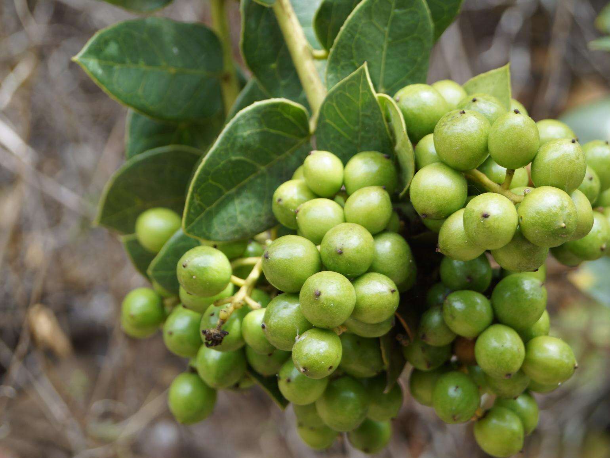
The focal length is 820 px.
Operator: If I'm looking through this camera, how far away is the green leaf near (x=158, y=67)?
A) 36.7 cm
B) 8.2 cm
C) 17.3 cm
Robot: C) 17.3 cm
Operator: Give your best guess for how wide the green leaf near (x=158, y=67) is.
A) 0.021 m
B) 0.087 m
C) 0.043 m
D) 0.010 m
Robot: A) 0.021 m
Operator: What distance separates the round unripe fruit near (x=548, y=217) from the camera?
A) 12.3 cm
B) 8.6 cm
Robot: A) 12.3 cm
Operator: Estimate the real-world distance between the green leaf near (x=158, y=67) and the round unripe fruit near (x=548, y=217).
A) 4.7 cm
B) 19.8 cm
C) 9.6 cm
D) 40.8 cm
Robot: C) 9.6 cm
